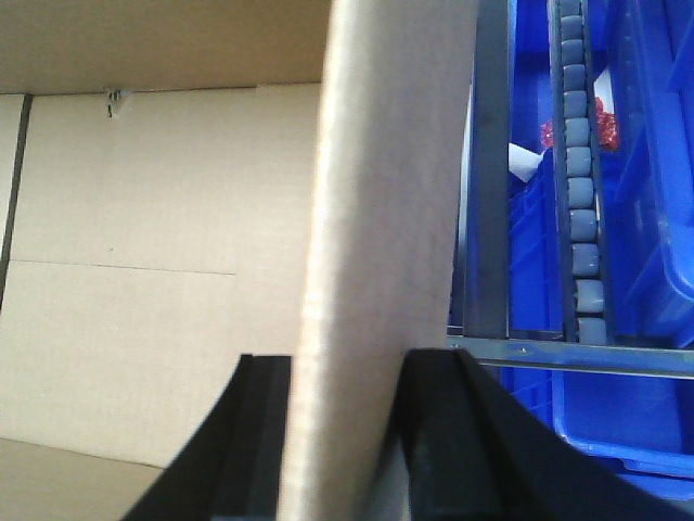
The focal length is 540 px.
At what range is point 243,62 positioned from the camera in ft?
1.063

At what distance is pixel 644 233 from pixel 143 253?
1.223ft

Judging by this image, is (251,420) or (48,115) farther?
(48,115)

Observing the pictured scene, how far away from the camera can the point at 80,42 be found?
321 mm

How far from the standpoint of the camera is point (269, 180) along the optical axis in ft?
1.143

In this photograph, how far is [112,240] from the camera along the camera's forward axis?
14.87 inches

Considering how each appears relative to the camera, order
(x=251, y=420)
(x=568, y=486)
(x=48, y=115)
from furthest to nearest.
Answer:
1. (x=48, y=115)
2. (x=251, y=420)
3. (x=568, y=486)

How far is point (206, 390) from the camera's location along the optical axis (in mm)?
338

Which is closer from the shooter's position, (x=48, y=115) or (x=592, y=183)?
(x=48, y=115)

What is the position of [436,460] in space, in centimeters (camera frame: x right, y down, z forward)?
(1.3, 3.2, 7.8)

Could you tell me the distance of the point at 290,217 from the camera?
0.340 metres

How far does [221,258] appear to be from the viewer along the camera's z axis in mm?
350

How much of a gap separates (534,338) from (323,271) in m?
0.400

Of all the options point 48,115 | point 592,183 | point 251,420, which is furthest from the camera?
point 592,183

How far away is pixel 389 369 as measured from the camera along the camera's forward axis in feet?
0.318

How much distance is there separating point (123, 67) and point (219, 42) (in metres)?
0.085

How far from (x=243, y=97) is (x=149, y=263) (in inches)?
5.03

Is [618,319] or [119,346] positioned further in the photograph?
[618,319]

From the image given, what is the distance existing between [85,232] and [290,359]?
330mm

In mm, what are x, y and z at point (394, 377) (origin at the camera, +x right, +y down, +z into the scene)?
(9, 25, 101)

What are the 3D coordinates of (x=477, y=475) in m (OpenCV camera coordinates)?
(0.018, 0.032, 0.075)

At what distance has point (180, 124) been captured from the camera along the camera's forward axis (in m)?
0.374

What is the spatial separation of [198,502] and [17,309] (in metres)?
0.387
